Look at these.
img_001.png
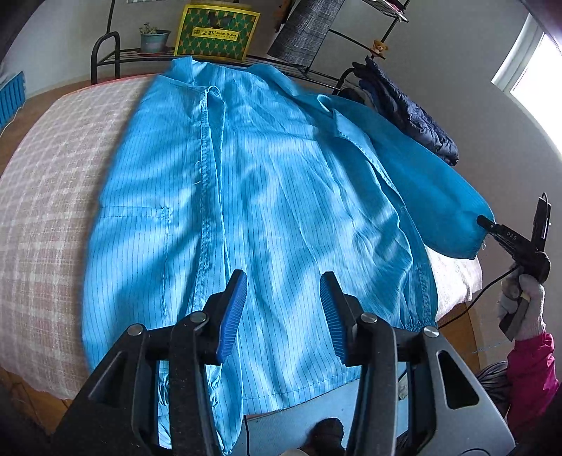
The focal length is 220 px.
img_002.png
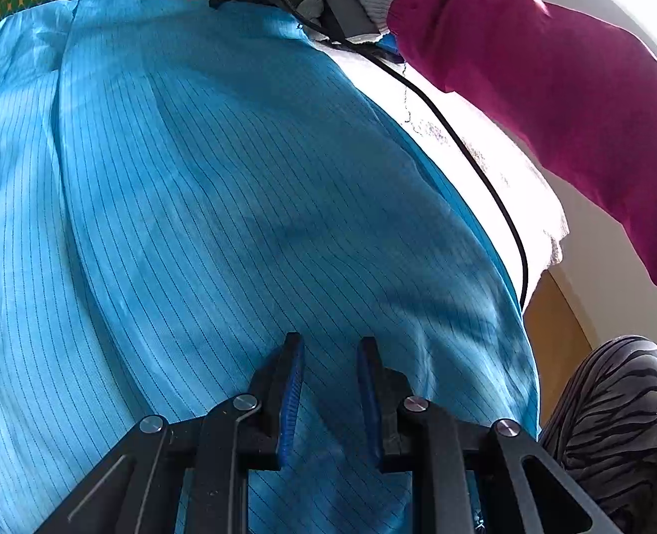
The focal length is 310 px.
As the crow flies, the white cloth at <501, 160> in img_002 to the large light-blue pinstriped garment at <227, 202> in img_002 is 37.6 cm.
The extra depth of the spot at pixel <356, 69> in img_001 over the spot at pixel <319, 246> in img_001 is 24.3 cm.
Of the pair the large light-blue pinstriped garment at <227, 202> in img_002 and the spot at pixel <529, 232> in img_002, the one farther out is the spot at pixel <529, 232> in img_002.
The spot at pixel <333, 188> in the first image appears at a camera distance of 32.8 cm.
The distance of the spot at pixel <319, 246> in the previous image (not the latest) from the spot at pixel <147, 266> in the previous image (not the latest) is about 19.1 cm.
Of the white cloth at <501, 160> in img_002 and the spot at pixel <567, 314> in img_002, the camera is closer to the white cloth at <501, 160> in img_002.
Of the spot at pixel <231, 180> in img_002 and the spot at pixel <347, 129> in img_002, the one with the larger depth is the spot at pixel <347, 129> in img_002.
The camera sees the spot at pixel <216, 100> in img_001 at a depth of 31.9 cm.
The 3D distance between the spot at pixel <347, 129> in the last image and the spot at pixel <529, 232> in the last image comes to 24.0 cm.
